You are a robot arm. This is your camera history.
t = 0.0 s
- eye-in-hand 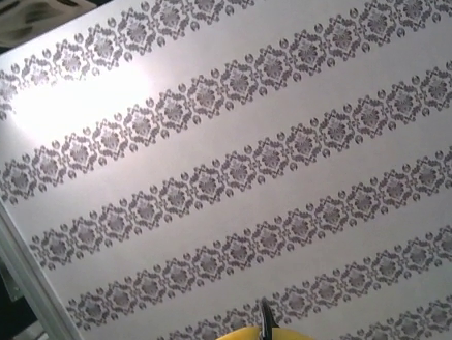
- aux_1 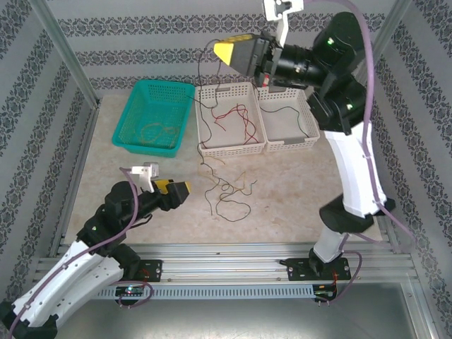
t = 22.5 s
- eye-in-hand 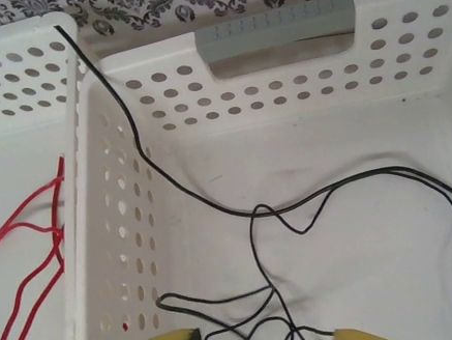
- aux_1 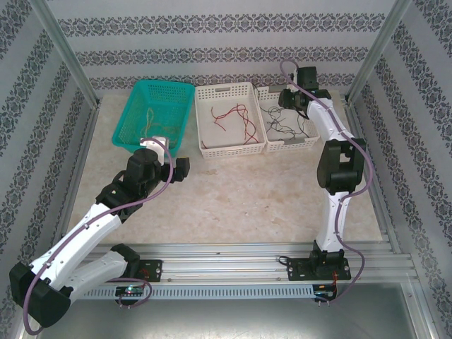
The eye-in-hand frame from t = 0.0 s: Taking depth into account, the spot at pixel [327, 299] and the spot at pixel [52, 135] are 563mm apart.
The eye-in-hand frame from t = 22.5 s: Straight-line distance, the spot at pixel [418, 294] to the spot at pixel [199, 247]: 132mm.
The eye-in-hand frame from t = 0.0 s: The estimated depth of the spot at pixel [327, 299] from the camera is 730mm.
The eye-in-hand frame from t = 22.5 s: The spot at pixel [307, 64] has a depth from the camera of 226mm.
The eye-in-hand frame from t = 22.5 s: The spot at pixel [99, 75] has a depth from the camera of 217mm.
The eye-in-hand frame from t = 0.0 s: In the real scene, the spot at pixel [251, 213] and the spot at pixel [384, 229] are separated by 238mm, point to point.
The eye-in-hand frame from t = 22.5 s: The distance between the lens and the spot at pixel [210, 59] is 217mm.
